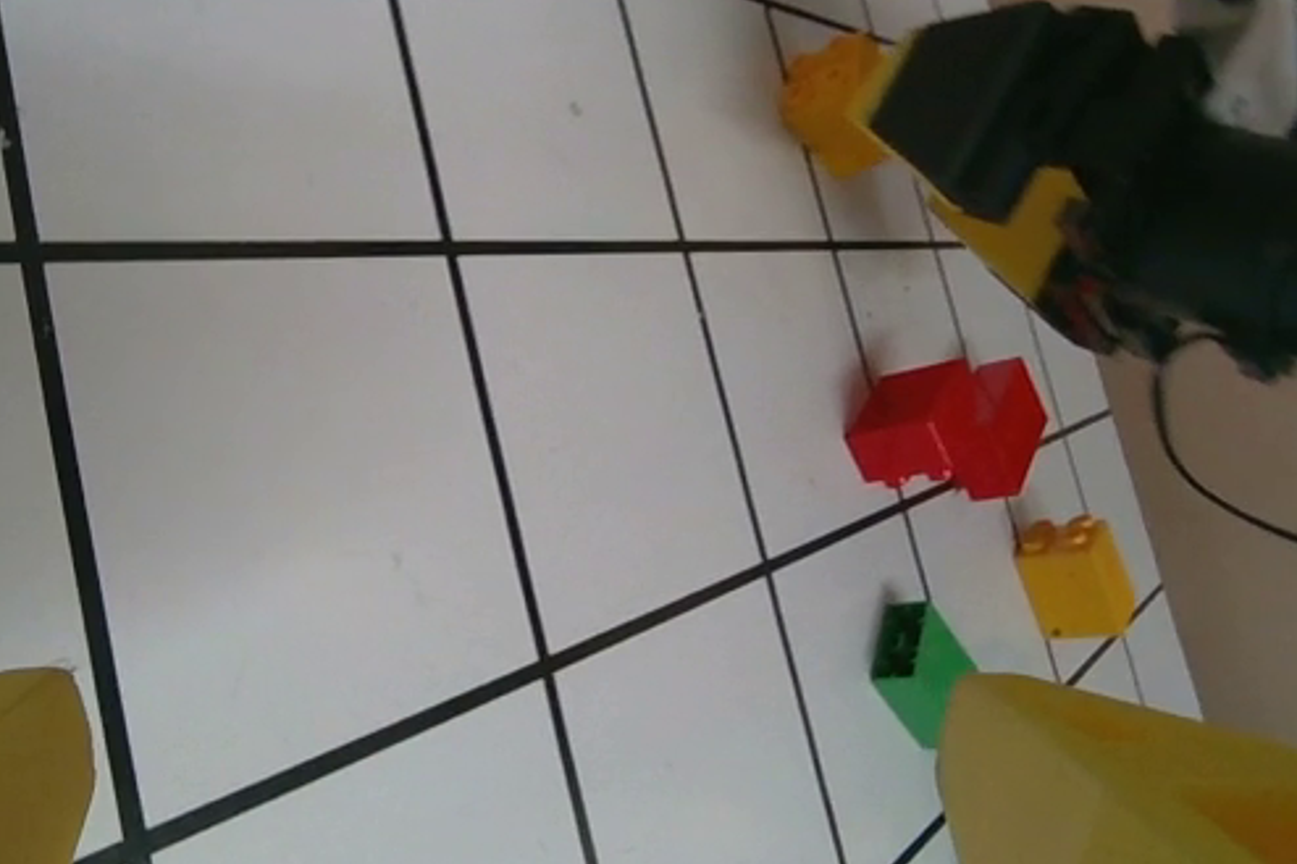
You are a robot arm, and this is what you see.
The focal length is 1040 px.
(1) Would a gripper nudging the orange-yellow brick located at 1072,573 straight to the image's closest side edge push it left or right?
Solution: Right.
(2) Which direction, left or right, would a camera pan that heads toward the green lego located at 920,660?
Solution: Right.
